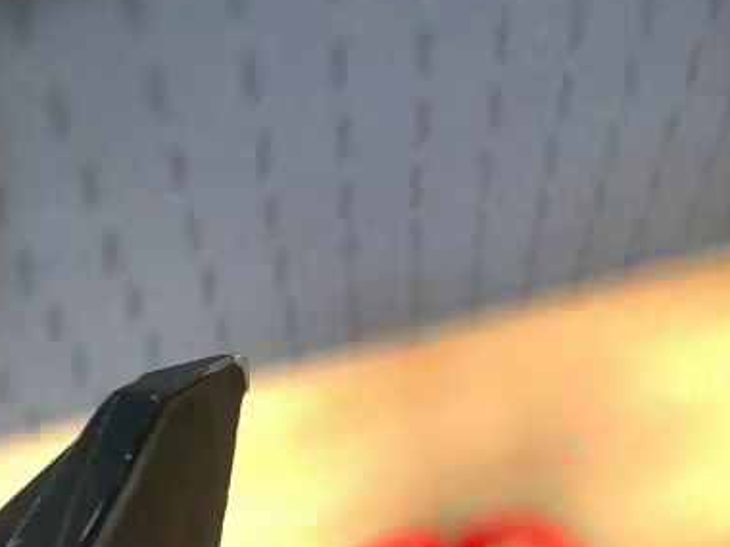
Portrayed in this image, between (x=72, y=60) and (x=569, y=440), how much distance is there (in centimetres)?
20.3

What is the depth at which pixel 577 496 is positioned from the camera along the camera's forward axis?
0.847ft

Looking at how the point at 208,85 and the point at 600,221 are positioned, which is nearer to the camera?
the point at 208,85

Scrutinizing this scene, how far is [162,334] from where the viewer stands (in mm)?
267

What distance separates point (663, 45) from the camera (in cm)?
23.9

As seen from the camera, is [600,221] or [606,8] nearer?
[606,8]

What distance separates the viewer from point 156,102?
20.7cm

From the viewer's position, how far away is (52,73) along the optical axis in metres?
0.194

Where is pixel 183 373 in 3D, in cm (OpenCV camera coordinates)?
(-2.2, 1.2, 9.5)

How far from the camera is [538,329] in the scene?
0.310 meters

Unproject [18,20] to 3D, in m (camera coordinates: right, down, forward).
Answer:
(-0.079, -0.058, 0.184)

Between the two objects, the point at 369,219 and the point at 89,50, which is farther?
the point at 369,219

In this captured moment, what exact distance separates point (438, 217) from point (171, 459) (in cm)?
19.3

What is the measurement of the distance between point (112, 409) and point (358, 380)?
8.60 inches

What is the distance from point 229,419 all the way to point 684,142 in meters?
0.228

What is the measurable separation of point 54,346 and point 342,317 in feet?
0.320

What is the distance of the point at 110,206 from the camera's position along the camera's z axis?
0.740 feet

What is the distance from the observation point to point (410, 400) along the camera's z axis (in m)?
0.290

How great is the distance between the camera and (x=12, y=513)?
0.227 feet

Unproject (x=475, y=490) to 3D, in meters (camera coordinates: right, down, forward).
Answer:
(0.039, 0.077, 0.262)
